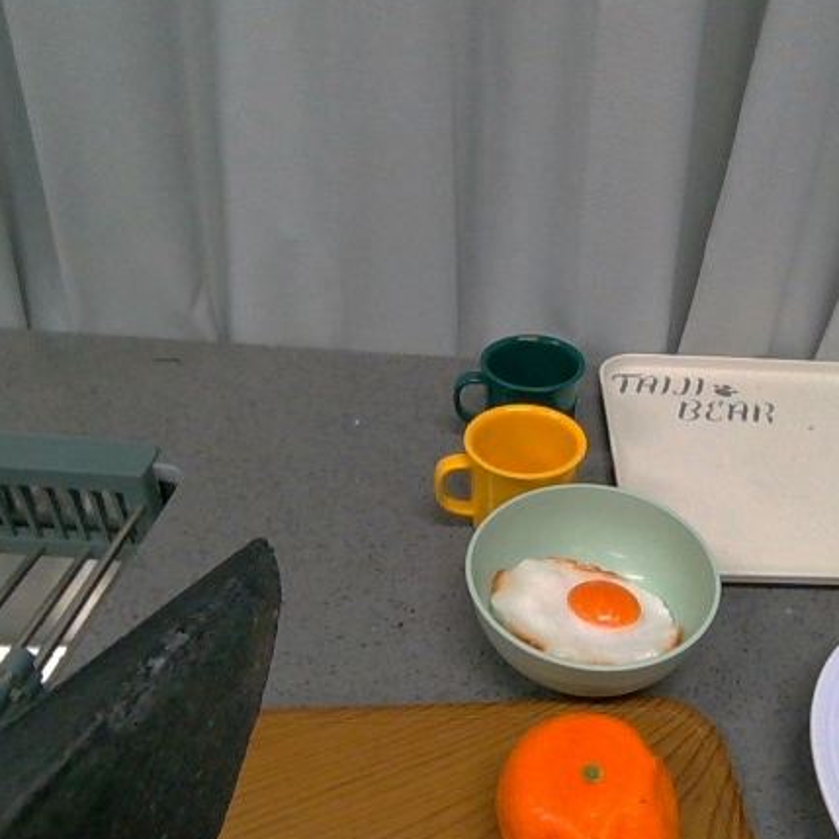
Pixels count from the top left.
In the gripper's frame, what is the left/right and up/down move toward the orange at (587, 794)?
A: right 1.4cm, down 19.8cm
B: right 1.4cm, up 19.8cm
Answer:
A
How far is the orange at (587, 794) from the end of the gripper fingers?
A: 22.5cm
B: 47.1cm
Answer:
A
